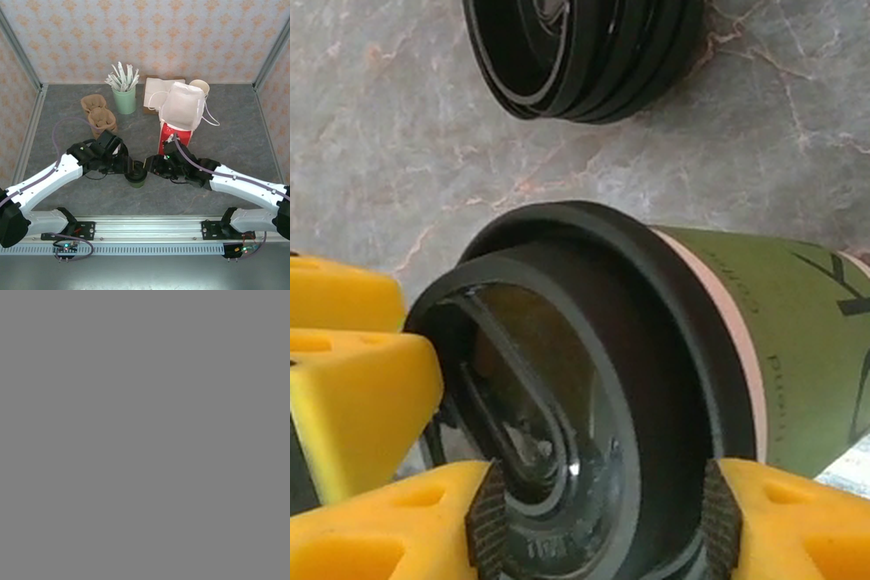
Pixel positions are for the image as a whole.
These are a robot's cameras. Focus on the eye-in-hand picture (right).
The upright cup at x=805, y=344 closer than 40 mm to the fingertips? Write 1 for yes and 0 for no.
0
